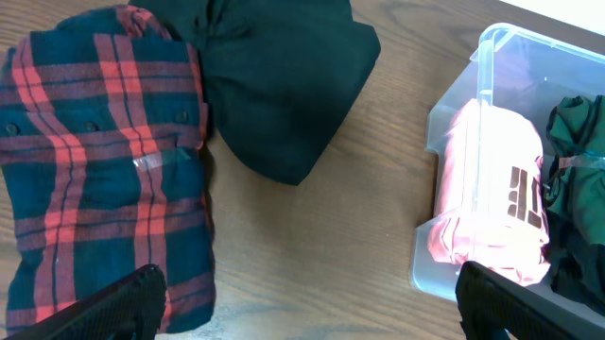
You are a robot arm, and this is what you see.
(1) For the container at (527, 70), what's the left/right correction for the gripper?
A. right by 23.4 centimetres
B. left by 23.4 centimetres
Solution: A.
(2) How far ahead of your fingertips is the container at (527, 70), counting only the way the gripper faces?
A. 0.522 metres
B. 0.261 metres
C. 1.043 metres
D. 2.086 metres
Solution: B.
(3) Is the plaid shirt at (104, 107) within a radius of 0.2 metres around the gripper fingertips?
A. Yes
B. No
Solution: B.
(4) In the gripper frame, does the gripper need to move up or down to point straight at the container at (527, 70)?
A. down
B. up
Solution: B.
